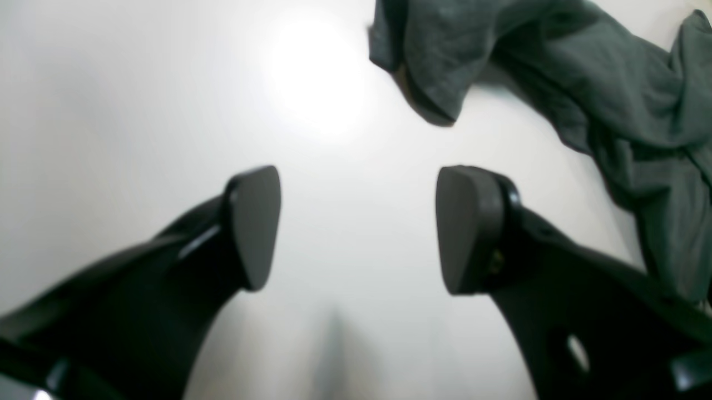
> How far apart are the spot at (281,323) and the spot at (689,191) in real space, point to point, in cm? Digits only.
40
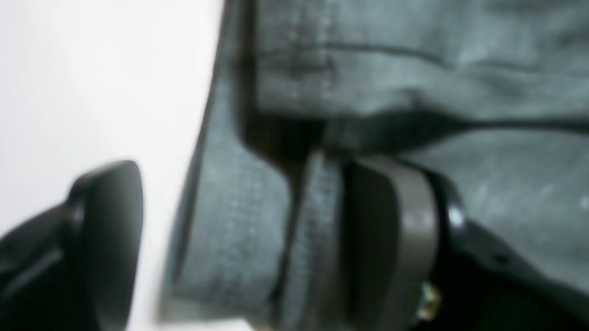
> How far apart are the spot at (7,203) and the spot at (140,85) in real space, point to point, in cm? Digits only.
4
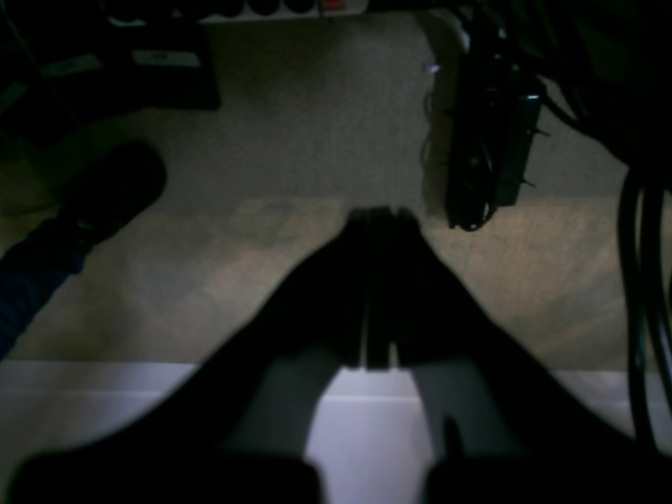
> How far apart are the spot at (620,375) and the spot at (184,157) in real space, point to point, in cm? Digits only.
128
